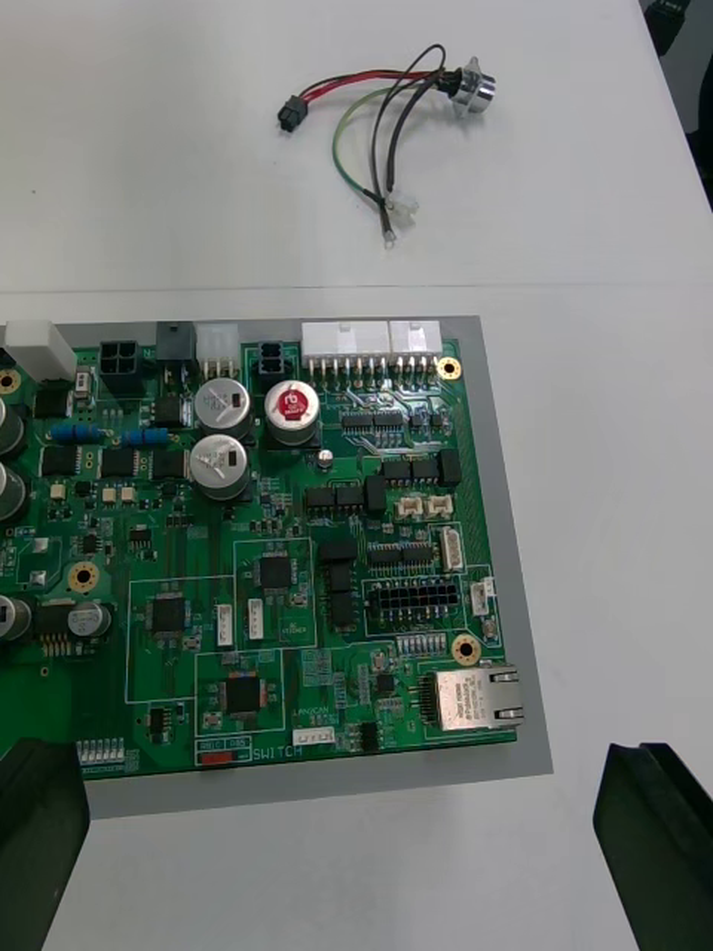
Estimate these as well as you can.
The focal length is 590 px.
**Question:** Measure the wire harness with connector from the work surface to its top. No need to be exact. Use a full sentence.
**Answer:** In this pose, the height of the wire harness with connector is 25 millimeters.

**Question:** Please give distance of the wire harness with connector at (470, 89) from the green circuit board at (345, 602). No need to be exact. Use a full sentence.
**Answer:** The real-world distance between the wire harness with connector at (470, 89) and the green circuit board at (345, 602) is approximately 441 millimeters.

